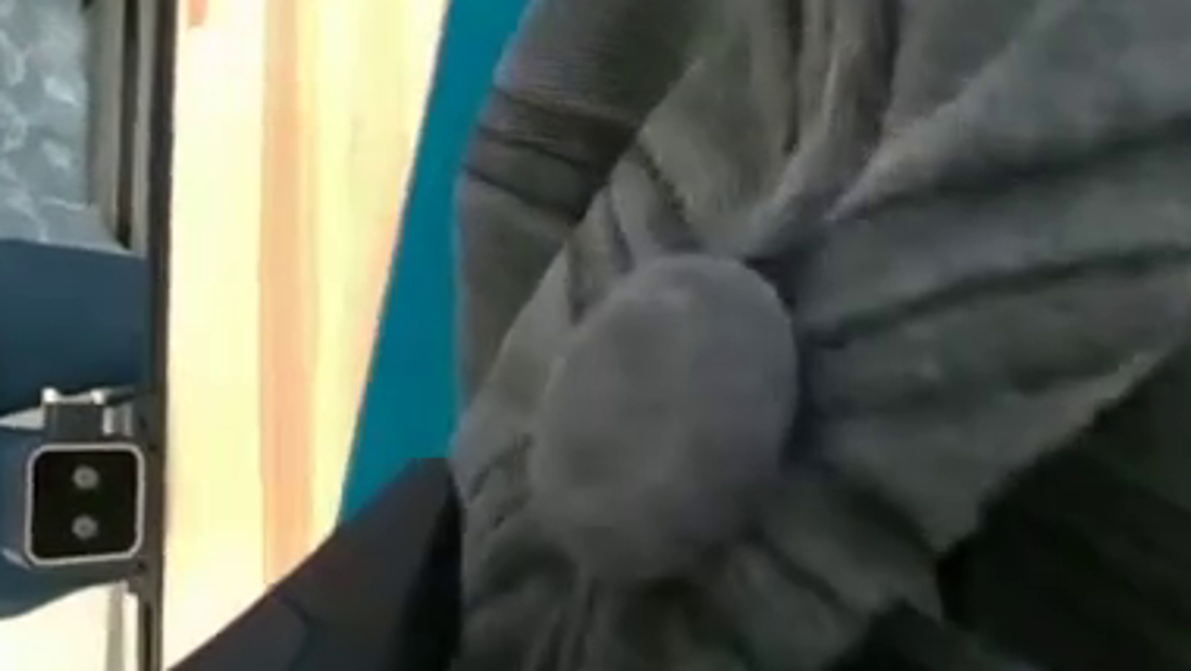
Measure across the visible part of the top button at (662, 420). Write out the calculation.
Actual size ~ 1.8 cm
Edge pixels: (558, 359), (771, 484)
Size in pixels = sqrt((771 - 558)**2 + (484 - 359)**2) = 247 px
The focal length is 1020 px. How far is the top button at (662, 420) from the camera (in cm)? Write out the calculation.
Distance = focal length * actual size / size in pixels = 1020 * 1.8 / 247 = 7.4 cm
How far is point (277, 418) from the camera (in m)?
0.363
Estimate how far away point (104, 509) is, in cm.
39.7
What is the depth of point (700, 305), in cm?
7.4
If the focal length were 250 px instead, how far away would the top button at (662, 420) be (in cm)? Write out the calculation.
Distance = focal length * actual size / size in pixels = 250 * 1.8 / 247 = 1.8 cm
